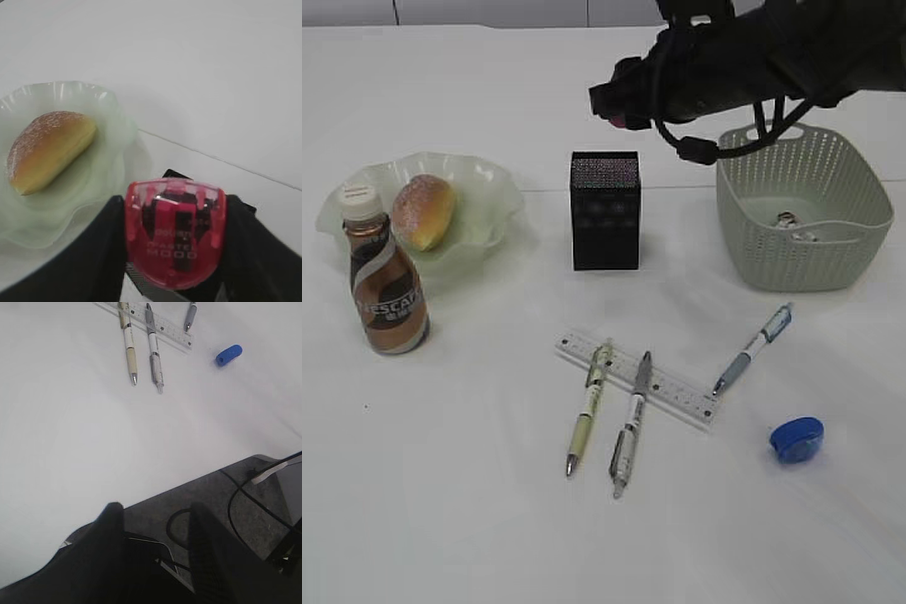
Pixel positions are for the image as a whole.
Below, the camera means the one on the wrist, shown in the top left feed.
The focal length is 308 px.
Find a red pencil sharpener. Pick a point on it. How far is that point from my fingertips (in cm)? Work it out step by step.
Where the fingertips would meet: pixel (172, 204), depth ~ 12.1 cm
Red pencil sharpener: pixel (175, 231), depth ~ 10.7 cm
Forward = object depth - fingertip depth = 10.7 - 12.1 = -1.4 cm
Right of the fingertips ~ 0.1 cm
Down from the fingertips ~ 0.7 cm
Distance = sqrt(forward**2 + right**2 + down**2) = sqrt((-1.4)**2 + 0.1**2 + 0.7**2) = 1.6 cm
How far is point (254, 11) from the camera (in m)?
0.56
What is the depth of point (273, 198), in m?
0.33
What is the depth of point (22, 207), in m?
0.35
